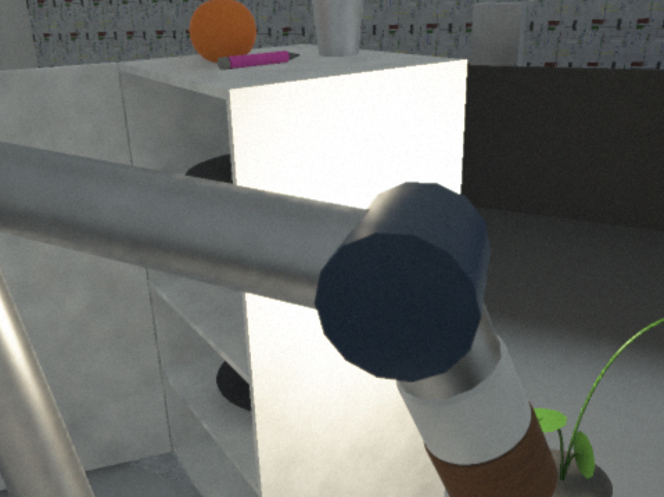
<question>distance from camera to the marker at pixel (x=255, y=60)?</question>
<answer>about 75.3 cm</answer>
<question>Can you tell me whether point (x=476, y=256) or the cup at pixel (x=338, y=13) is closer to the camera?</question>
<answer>point (x=476, y=256)</answer>
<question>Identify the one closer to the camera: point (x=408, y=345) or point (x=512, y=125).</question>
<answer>point (x=408, y=345)</answer>
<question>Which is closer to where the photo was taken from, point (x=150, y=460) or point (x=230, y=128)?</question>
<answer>point (x=230, y=128)</answer>
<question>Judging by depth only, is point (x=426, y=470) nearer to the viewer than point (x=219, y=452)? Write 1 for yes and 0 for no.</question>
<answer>1</answer>
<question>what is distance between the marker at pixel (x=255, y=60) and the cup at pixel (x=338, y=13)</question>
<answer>about 12.5 cm</answer>
